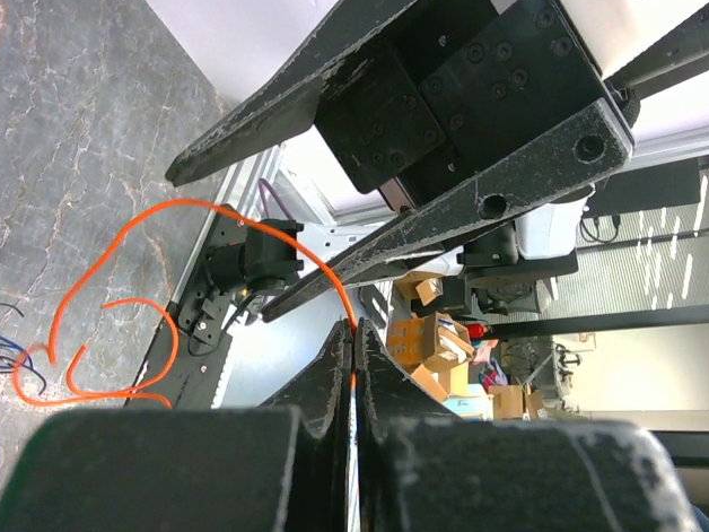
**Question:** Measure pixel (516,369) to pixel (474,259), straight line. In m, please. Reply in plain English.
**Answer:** Measured point to point, pixel (516,369) and pixel (474,259) are 4.330 m apart.

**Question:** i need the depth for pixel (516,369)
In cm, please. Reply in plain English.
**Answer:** The camera is separated from pixel (516,369) by 441.5 cm.

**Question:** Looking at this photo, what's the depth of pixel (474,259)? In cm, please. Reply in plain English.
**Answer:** Pixel (474,259) is at a depth of 49.0 cm.

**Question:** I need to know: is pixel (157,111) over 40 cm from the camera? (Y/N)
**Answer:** Y

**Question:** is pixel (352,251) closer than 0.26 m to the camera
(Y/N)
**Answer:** Y

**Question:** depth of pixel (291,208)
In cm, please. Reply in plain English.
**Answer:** Relative to the camera, pixel (291,208) sits at a depth of 81.2 cm.

